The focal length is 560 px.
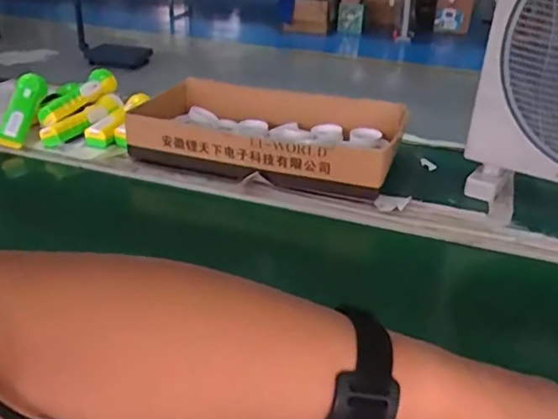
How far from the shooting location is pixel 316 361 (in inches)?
11.58

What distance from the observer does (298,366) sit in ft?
0.96

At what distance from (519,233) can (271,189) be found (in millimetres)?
342

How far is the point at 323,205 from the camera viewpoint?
814 mm

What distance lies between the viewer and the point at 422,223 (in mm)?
762

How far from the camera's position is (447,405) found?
0.952 ft

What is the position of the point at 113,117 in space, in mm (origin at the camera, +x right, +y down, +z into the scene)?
(-279, -155, 946)

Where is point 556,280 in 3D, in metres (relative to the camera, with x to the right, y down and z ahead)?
(0.410, 0.105, 0.831)

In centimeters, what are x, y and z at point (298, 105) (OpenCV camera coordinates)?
(3.6, -19.1, 103.4)

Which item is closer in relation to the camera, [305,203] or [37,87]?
[305,203]

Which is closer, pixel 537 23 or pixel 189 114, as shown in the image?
pixel 537 23

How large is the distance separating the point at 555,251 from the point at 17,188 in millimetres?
880

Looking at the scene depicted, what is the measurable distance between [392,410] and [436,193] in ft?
1.88

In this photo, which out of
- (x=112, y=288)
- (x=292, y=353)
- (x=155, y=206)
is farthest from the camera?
(x=155, y=206)

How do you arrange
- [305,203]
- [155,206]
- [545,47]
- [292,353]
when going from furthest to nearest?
[155,206] → [305,203] → [545,47] → [292,353]

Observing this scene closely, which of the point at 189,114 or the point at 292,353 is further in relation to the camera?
the point at 189,114

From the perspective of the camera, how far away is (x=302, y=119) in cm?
105.4

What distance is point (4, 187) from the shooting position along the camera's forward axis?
1.03 m

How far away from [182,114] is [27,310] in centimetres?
80.9

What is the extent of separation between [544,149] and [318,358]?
601mm

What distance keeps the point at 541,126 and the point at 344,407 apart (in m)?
0.61

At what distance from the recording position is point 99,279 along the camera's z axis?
25.5cm

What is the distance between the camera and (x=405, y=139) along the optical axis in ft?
3.22
